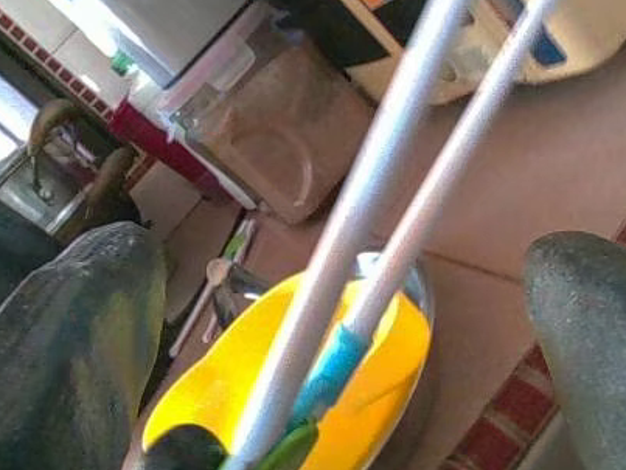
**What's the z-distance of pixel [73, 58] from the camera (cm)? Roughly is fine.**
It's 86 cm away.

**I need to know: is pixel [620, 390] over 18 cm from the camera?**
No.

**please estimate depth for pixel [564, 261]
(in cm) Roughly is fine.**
Depth: 9 cm.

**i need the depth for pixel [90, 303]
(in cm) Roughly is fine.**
It's roughly 7 cm from the lens.

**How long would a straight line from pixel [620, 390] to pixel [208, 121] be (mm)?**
Roughly 409 mm in a straight line.

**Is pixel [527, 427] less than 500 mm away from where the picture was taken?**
Yes.

